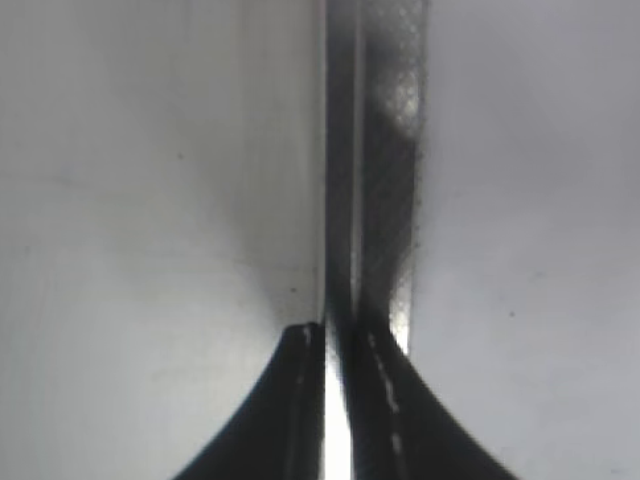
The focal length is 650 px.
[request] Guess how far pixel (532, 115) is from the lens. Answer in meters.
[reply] Approximately 0.11 meters.
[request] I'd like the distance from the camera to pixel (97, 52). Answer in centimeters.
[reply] Looks like 10 centimeters.
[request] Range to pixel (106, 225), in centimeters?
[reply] I'd say 12 centimeters.
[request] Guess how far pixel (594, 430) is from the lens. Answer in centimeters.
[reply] Its depth is about 14 centimeters.
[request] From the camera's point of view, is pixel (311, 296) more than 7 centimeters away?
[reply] Yes.
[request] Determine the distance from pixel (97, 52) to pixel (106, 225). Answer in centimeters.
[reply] Somewhere around 3 centimeters.
